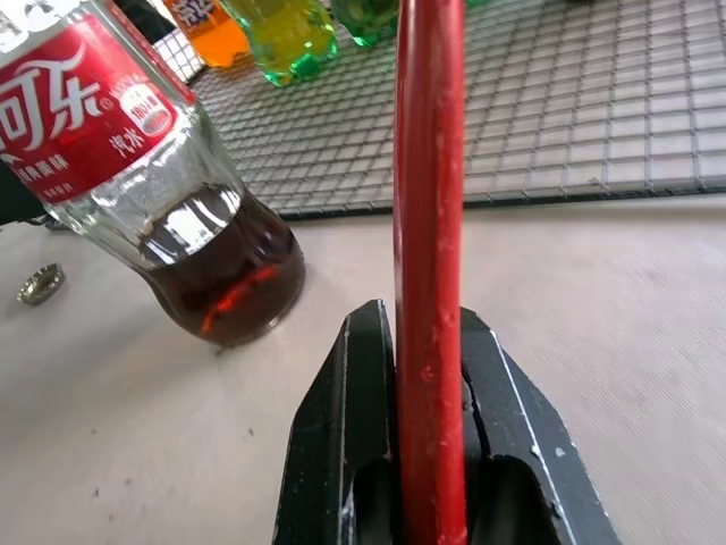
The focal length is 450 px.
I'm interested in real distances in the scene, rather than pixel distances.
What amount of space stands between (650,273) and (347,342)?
0.099 metres

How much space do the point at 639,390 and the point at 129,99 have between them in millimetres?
156

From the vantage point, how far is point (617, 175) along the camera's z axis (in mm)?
150

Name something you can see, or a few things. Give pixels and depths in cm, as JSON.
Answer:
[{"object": "tiny metal cap", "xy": [40, 284], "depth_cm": 28.7}]

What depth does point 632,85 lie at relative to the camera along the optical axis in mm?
177

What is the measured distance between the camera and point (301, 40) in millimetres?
295

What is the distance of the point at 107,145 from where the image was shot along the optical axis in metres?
0.126

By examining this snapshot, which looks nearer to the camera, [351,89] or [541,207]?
[541,207]

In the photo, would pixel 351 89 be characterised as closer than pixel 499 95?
No

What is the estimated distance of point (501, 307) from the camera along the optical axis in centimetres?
13.7

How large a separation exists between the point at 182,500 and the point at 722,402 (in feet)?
0.485

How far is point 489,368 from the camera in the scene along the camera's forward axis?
0.070m

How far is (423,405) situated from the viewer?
5.4 centimetres

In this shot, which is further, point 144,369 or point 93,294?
point 93,294

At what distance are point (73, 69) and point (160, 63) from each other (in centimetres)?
3.0

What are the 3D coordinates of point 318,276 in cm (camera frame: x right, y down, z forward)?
(-1.6, 0.1, 18.7)

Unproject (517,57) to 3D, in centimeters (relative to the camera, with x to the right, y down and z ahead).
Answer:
(8.2, -11.0, 22.5)

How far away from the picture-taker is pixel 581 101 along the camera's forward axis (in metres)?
0.184
